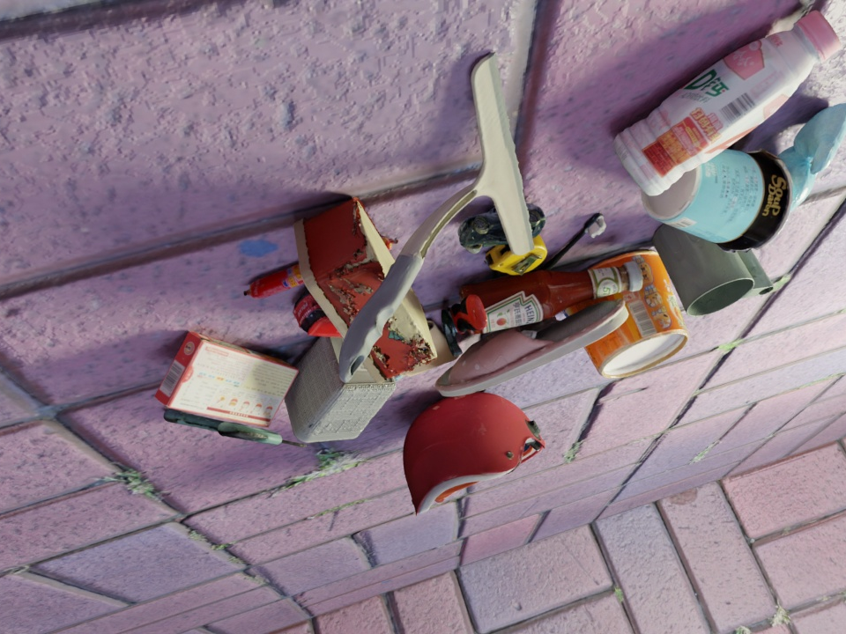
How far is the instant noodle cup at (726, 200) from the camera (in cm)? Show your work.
Opposite edges: (642, 200), (791, 200)
Physical span across the view ≈ 15.0 cm
Span in the image = 791 − 642 = 149 px
Focal length ≈ 810 px
Distance from the camera = focal length × physical span / span in the image = 810 × 15.0 / 149 = 81.5 cm
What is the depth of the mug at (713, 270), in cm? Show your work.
Opposite edges: (665, 224), (708, 314)
Physical span across the view ≈ 11.8 cm
Span in the image = √((708 − 665)² + (314 − 224)²) = 100 px
Distance from the camera = focal length × physical span / span in the image = 810 × 11.8 / 100 = 95.6 cm
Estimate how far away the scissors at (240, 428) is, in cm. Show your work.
Opposite edges: (163, 415), (305, 445)
Physical span across the view ≈ 16.5 cm
Span in the image = √((305 − 163)² + (445 − 415)²) = 145 px
Distance from the camera = focal length × physical span / span in the image = 810 × 16.5 / 145 = 92.2 cm
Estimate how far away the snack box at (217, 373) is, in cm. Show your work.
Opposite edges: (170, 366), (281, 402)
Physical span across the view ≈ 12.6 cm
Span in the image = √((281 − 170)² + (402 − 366)²) = 117 px
Distance from the camera = focal length × physical span / span in the image = 810 × 12.6 / 117 = 87.2 cm
